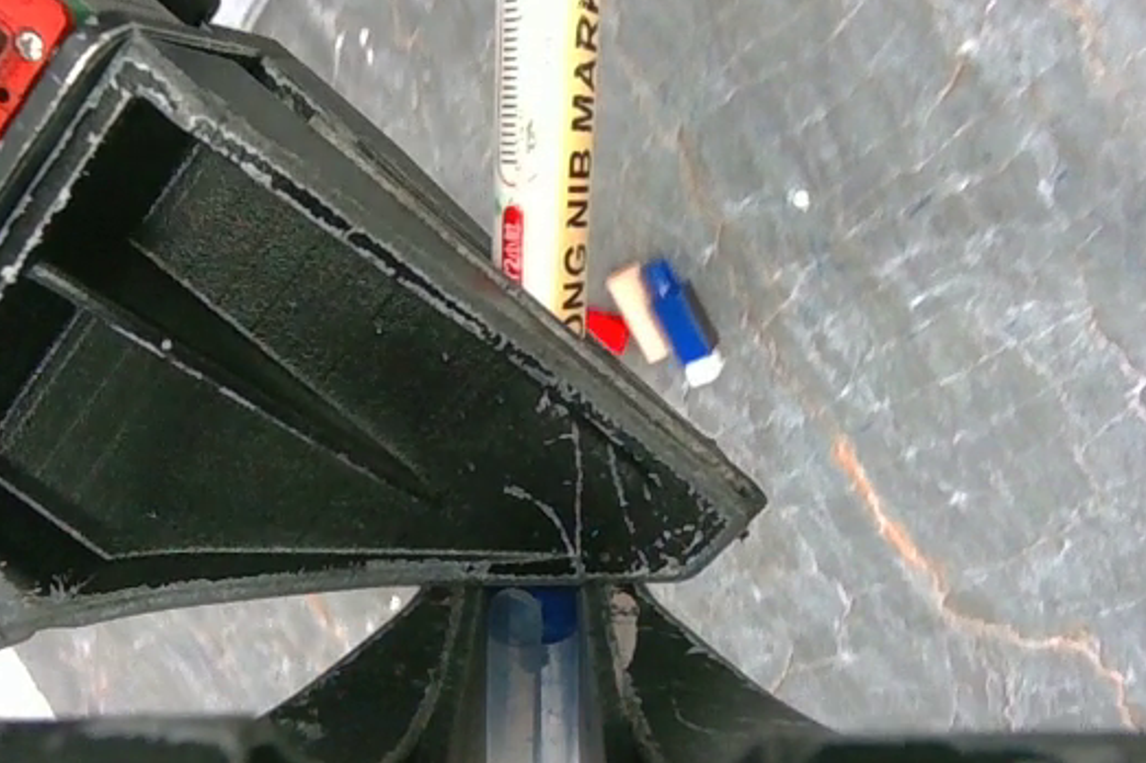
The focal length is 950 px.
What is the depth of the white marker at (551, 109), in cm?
10.7
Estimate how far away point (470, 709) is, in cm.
8.9
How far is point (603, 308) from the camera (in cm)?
32.1
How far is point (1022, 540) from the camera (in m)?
0.30
